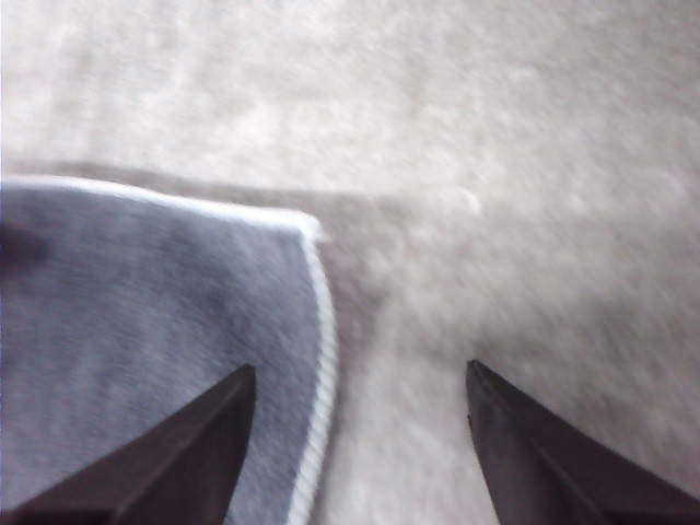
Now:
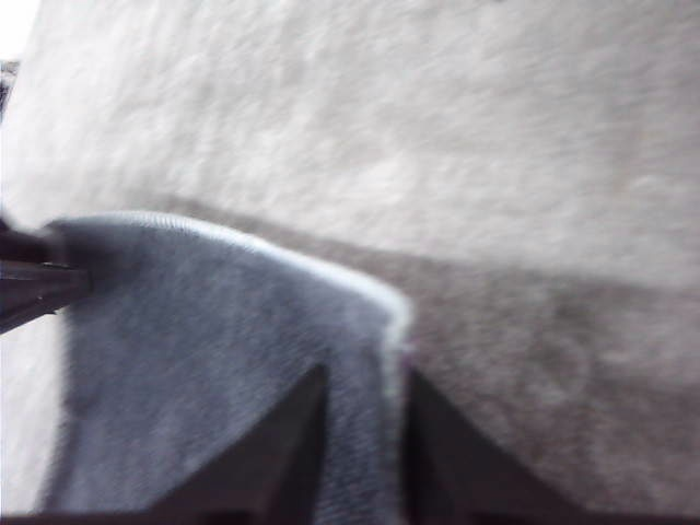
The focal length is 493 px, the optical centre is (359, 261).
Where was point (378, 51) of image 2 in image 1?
[238, 17]
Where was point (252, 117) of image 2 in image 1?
[131, 81]
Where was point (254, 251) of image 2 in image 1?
[149, 199]
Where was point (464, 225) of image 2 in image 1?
[316, 155]
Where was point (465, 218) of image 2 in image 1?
[317, 149]
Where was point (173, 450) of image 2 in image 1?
[97, 383]
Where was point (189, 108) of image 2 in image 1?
[67, 77]
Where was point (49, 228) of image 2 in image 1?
out of view
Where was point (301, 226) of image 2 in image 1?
[189, 174]
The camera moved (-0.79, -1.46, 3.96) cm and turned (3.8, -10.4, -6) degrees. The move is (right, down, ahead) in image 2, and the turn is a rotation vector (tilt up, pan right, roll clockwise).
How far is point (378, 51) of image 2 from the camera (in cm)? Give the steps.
Same point in image 1: (238, 17)
Lens distortion: small
Without the rotation = (238, 17) rotated by (-3.8, 10.4, 6) degrees = (355, 55)
Disparity in x = 355 - 378 = -23 px
Pixels from centre = 355 - 359 = -4 px
Depth = (focal length · move right - pixels from centre · move ahead) / disparity = (493 · (-0.79) - (-4) · 3.96) / (-23) = (-389.47 - (-15.84)) / (-23) = -373.63 / (-23) = 16.2 cm
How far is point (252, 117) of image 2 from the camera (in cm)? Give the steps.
Same point in image 1: (131, 81)
Lens distortion: small
Without the rotation = (131, 81) rotated by (-3.8, 10.4, 6) degrees = (252, 110)
Disparity in y = 110 - 117 = -7 px, too small to triangulate
Depth by eye ≈ 21.6 cm
